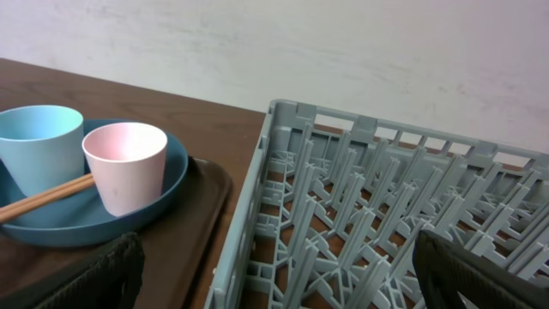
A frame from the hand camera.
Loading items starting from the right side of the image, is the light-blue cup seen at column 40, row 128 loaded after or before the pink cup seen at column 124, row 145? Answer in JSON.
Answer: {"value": "after"}
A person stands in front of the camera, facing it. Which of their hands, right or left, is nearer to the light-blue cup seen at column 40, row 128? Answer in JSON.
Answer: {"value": "right"}
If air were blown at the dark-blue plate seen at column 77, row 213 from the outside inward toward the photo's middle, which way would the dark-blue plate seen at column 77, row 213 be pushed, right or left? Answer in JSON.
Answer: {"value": "right"}
